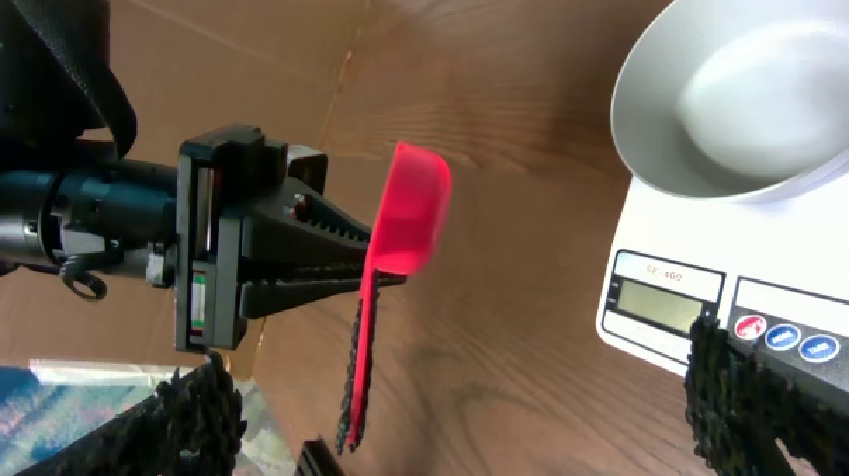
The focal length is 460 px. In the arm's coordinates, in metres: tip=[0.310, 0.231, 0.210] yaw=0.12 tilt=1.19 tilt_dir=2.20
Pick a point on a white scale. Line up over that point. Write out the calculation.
White scale: at (782, 266)
Spot straight below the gripper: (801, 439)
Gap right in the picture ≈ 0.024 m (as if seen from straight overhead; perspective puts the point's pixel left of the landing spot)
Gap up in the picture ≈ 0.075 m
Picture right, in the arm's axes = (cos(yaw), sin(yaw)) = (cos(0.12), sin(0.12)) = (0.993, 0.120)
Picture up, in the arm's axes = (-sin(yaw), cos(yaw)) = (-0.120, 0.993)
Move = gap right · picture right + gap up · picture up = 0.024 · (0.993, 0.120) + 0.075 · (-0.120, 0.993) = (0.015, 0.077) m
Goal = tip + move = (0.310, 0.231) + (0.015, 0.077) = (0.325, 0.308) m
Length of the move = √(0.015² + 0.077²) = 0.078 m
Lined up before moving (within 0.02 m)? 0.078 ≥ 0.02, so no
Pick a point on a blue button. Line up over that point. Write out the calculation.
Blue button: at (820, 348)
Spot straight below the gripper: (801, 439)
Gap right in the picture ≈ 0.025 m
Gap up in the picture ≈ 0.035 m
Picture right, in the arm's axes = (cos(yaw), sin(yaw)) = (cos(0.12), sin(0.12)) = (0.993, 0.120)
Picture up, in the arm's axes = (-sin(yaw), cos(yaw)) = (-0.120, 0.993)
Move = gap right · picture right + gap up · picture up = 0.025 · (0.993, 0.120) + 0.035 · (-0.120, 0.993) = (0.021, 0.038) m
Goal = tip + move = (0.310, 0.231) + (0.021, 0.038) = (0.331, 0.269) m
Length of the move = √(0.021² + 0.038²) = 0.043 m
Lined up before moving (within 0.02 m)? 0.043 ≥ 0.02, so no
